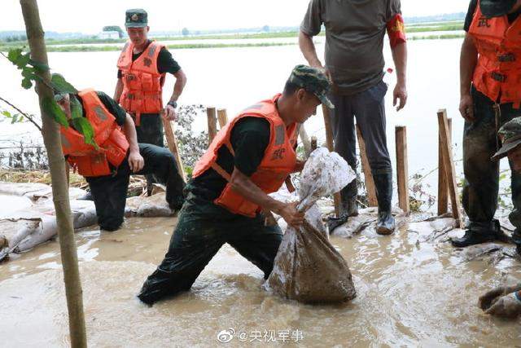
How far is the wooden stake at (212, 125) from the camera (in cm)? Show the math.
Edge pixels: (207, 107), (210, 143)
True size ≈ 34.4 cm
Size in the image = √((210 − 207)² + (143 − 107)²) = 36 px
Focal length ≈ 560 px
Distance = focal length × true size / size in the image = 560 × 34.4 / 36 = 535.1 cm
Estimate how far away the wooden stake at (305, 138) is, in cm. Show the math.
Edge pixels: (300, 124), (308, 156)
True size ≈ 25.4 cm
Size in the image = √((308 − 300)² + (156 − 124)²) = 33 px
Distance = focal length × true size / size in the image = 560 × 25.4 / 33 = 431.0 cm
